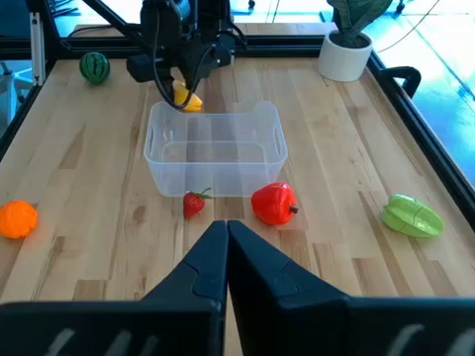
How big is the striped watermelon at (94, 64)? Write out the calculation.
Real size ≈ 6.0 cm
Edges: (94, 52), (94, 83)
Size in pixels = 83 - 52 = 31 px
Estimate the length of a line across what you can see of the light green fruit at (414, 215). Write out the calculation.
Real size ≈ 4.9 cm
Edges: (406, 233), (421, 202)
Size in pixels = √((421 - 406)² + (233 - 202)²) = 34 px
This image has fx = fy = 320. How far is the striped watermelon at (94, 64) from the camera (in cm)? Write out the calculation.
Distance from the camera = focal length × real size / size in pixels = 320 × 6.0 / 31 = 61.9 cm
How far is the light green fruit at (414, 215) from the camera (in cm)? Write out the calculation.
Distance from the camera = focal length × real size / size in pixels = 320 × 4.9 / 34 = 46.1 cm
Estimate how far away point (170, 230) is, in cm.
45.4
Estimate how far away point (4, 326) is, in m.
0.036
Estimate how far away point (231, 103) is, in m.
0.642
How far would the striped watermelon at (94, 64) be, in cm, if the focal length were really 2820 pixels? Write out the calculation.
Distance from the camera = focal length × real size / size in pixels = 2820 × 6.0 / 31 = 545.8 cm
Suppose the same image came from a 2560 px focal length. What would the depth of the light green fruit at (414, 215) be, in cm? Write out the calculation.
Distance from the camera = focal length × real size / size in pixels = 2560 × 4.9 / 34 = 368.9 cm
